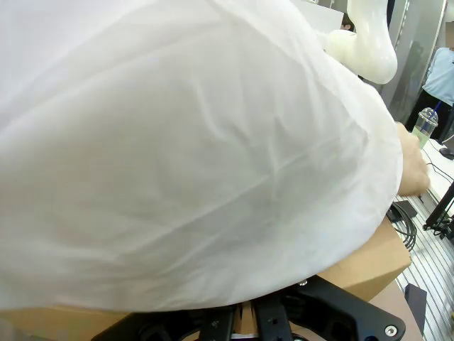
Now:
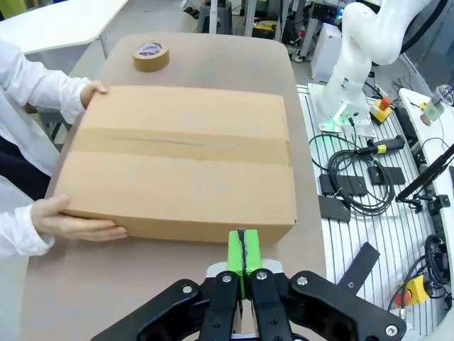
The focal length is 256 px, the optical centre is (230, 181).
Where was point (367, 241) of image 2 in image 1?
[409, 283]
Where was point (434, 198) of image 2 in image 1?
[449, 219]
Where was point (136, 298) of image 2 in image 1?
out of view
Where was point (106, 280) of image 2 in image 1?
out of view
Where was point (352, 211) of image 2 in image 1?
hidden
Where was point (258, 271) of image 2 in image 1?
on the gripper
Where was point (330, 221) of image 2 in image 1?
hidden
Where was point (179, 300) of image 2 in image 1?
on the gripper
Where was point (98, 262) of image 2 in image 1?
out of view
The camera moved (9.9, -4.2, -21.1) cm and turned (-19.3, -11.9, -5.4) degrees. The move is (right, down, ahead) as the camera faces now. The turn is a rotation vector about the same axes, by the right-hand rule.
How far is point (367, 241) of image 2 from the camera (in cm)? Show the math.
In image 1: (409, 283)
Lens distortion: too large to triangulate
Depth by eye ≈ 61.5 cm
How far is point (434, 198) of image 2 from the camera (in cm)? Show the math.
In image 1: (449, 219)
Lens distortion: too large to triangulate
Depth by eye ≈ 65.1 cm
